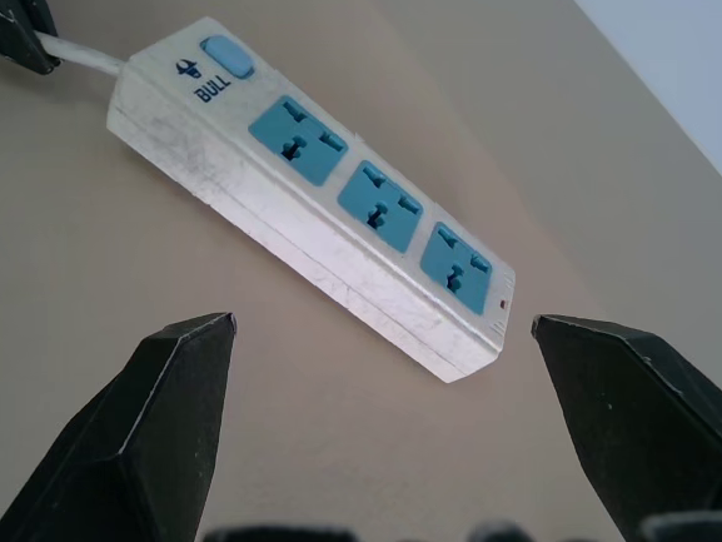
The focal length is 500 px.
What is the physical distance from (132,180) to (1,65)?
68mm

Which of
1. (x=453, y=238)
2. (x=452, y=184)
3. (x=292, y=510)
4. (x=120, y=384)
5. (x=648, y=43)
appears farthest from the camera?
(x=648, y=43)

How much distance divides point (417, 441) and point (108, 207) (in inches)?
6.61

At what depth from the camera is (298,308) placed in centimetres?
22.5

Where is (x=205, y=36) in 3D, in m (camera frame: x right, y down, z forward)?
(-0.066, -0.099, 0.209)

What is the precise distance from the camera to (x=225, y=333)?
10.1 cm

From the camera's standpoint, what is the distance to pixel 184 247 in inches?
8.16

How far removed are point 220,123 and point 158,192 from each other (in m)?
0.047

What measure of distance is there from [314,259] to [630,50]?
45.0cm

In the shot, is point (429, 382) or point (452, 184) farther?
point (452, 184)

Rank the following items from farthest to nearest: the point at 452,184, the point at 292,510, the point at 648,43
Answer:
the point at 648,43
the point at 452,184
the point at 292,510

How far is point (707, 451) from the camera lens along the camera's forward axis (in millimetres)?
61

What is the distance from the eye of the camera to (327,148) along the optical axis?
8.71 inches

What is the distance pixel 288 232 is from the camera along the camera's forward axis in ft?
0.686

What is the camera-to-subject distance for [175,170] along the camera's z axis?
0.202 m

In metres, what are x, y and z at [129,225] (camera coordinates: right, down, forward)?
(-0.094, -0.018, 0.198)

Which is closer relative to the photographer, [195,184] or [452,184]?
[195,184]

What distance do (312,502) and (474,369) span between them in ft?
0.317

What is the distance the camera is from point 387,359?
9.42 inches

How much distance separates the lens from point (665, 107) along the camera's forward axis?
0.506 metres

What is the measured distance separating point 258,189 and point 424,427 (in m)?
0.133

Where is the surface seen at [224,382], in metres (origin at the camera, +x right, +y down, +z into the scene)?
(-0.027, 0.022, 0.098)

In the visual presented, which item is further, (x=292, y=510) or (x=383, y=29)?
(x=383, y=29)
